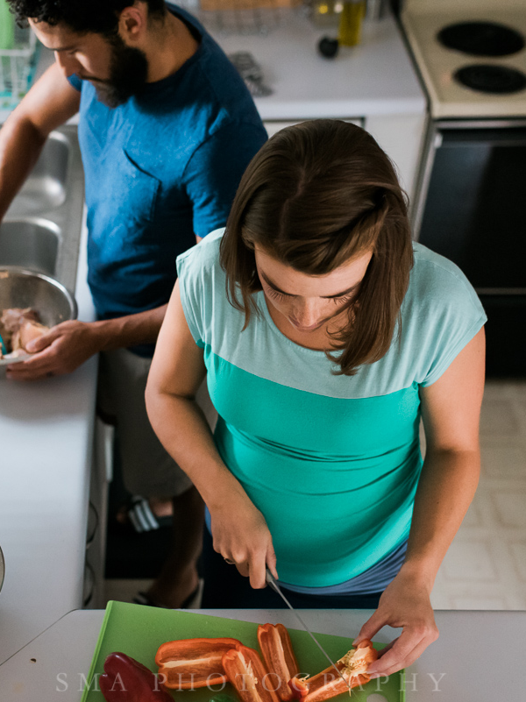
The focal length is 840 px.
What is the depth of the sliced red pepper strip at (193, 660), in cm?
101.7
